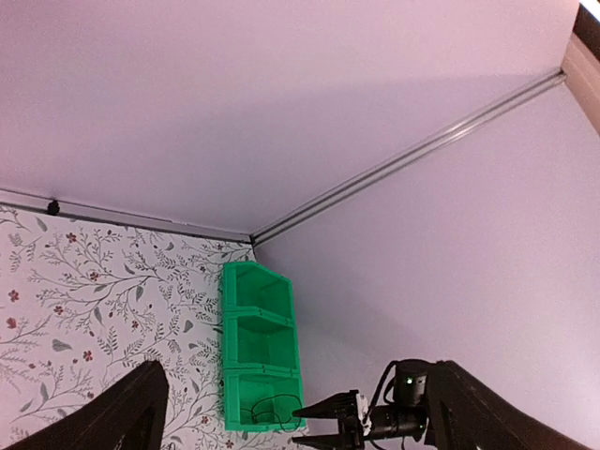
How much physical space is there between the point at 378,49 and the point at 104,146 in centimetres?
41.0

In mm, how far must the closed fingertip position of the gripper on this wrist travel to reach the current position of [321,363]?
757

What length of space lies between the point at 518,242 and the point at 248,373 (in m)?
0.621

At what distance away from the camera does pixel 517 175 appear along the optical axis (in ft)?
1.943

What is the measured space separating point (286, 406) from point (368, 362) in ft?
0.744

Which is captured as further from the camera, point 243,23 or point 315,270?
point 315,270

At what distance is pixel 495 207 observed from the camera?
24.19 inches

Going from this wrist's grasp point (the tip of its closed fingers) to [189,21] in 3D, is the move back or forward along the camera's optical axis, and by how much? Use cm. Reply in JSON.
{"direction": "forward", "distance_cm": 18.0}

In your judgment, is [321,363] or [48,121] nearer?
[48,121]

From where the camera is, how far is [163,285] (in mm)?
567

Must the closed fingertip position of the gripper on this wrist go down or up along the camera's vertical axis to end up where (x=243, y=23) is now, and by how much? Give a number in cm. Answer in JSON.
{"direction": "up", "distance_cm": 26.6}

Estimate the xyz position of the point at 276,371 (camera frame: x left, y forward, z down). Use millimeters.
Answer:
(43, 597, 304)

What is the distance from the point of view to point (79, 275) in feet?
1.400

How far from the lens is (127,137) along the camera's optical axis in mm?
397

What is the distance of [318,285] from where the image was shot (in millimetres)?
814

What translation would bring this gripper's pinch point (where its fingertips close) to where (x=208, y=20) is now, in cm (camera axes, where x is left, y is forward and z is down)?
(9.3, 18.8, -26.2)

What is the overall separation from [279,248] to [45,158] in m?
0.640

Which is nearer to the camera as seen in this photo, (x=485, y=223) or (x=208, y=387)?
(x=208, y=387)

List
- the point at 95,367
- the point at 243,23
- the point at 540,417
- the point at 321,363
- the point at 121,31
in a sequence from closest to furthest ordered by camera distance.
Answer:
1. the point at 121,31
2. the point at 243,23
3. the point at 95,367
4. the point at 540,417
5. the point at 321,363

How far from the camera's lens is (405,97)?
515 millimetres

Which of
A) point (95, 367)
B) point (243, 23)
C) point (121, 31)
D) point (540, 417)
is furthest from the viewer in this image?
point (540, 417)

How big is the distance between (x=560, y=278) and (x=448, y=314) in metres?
0.269

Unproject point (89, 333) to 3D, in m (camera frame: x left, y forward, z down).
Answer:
(0.319, 0.399, 0.172)

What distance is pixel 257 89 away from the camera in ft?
1.327

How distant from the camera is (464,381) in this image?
3.00 inches

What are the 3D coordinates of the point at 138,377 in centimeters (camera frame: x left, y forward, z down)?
(4.8, 8.0, 4.7)

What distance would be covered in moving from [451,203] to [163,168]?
0.599m
